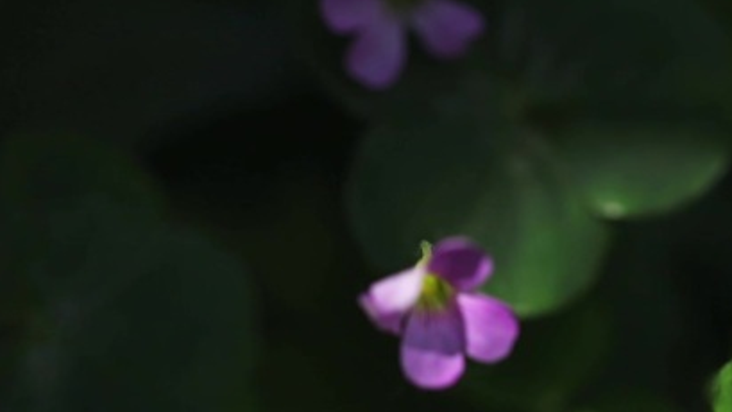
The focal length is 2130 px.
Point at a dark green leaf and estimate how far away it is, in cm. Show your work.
Pixel: (476, 206)
Edge pixels: (358, 158), (600, 257)
Size in pixels = √((600 - 358)² + (257 - 158)²) = 261 px
Actual size ≈ 2.9 cm
Distance from the camera = focal length × actual size / size in pixels = 2130 × 2.9 / 261 = 23.7 cm
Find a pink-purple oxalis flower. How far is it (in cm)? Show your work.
Pixel: (442, 314)
Edge pixels: (412, 267), (478, 360)
Size in pixels = √((478 - 412)² + (360 - 267)²) = 114 px
Actual size ≈ 1.1 cm
Distance from the camera = focal length × actual size / size in pixels = 2130 × 1.1 / 114 = 20.6 cm
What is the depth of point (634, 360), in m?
0.26
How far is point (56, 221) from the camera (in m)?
0.24
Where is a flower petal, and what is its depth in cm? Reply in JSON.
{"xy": [434, 348], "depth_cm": 20.8}
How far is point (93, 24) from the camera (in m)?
0.28
